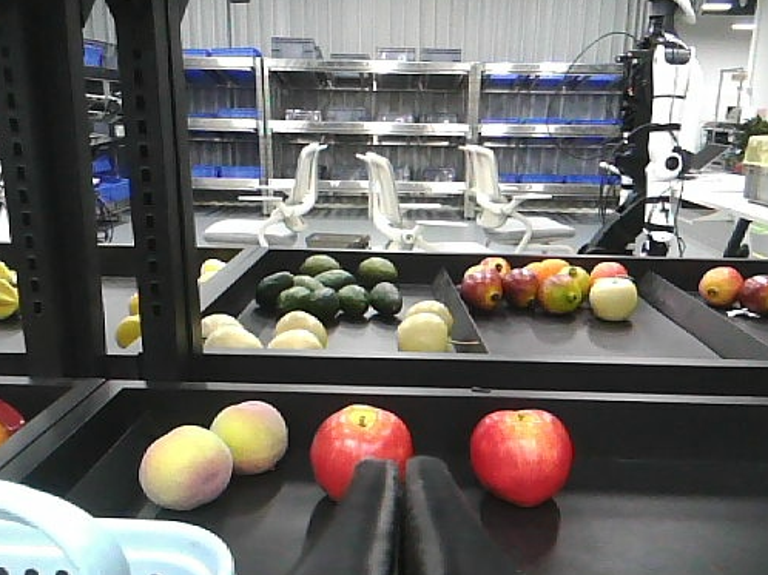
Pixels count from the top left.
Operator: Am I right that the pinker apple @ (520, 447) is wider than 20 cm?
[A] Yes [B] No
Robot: B
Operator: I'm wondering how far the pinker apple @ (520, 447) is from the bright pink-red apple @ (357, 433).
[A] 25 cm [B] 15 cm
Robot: B
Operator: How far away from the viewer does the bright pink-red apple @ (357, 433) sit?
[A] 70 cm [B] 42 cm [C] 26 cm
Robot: A
